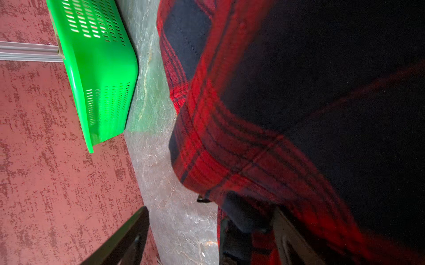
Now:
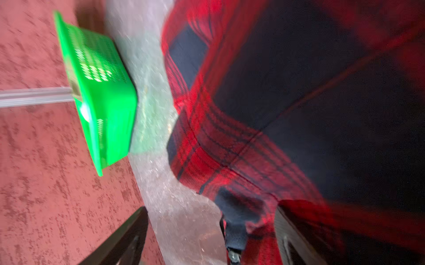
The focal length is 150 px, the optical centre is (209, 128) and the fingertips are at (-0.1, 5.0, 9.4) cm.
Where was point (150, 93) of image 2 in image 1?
[155, 63]
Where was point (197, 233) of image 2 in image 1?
[199, 237]
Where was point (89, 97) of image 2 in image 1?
[73, 56]
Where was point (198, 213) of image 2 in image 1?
[203, 218]
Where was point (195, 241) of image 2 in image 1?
[194, 243]
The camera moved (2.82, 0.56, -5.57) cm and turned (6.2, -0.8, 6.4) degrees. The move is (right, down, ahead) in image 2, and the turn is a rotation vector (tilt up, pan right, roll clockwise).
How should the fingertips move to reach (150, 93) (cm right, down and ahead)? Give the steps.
Same point in image 1: (155, 63)
Lens distortion: small
Corrected for the turn = (155, 63) rotated by (-6.2, 0.8, -6.4) degrees = (154, 88)
Disparity in y = 88 - 93 = -5 px, too small to triangulate
Depth ~ 28.4 cm
Right of the camera ~ -11.3 cm
Down from the camera ~ -6.2 cm
Offset = (right, down, depth) - fingertips = (-11.3, -6.2, 28.4) - (-0.1, 5.0, 9.4) = (-11.2, -11.2, 19.0) cm
Would the fingertips close on that exact spot? no
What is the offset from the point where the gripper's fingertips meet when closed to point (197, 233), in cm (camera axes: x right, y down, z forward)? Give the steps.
Same point in image 1: (199, 237)
Lens distortion: small
Corrected for the turn = (199, 237) rotated by (-6.2, 0.8, -6.4) degrees = (215, 264)
Disparity in y = 264 - 233 = 31 px
Pixels from centre = 264 - 128 = 136 px
Depth = (focal length * move down - pixels from centre * move ahead) / disparity = (150 * 0.56 - 136 * (-5.57)) / 31 = (84 - (-757.52)) / 31 = 841.52 / 31 = 27.1 cm
Right of the camera ~ -2.2 cm
Down from the camera ~ 17.9 cm
Offset = (right, down, depth) - fingertips = (-2.2, 17.9, 27.1) - (-0.1, 5.0, 9.4) = (-2.1, 12.9, 17.7) cm
Would the fingertips close on that exact spot? no
